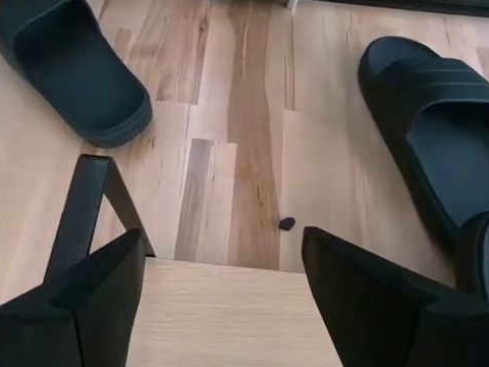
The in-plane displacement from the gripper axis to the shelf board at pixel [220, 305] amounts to 0.5 cm right and 9.6 cm down.
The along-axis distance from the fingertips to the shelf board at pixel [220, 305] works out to 7.9 cm.
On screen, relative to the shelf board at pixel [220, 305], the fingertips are higher.
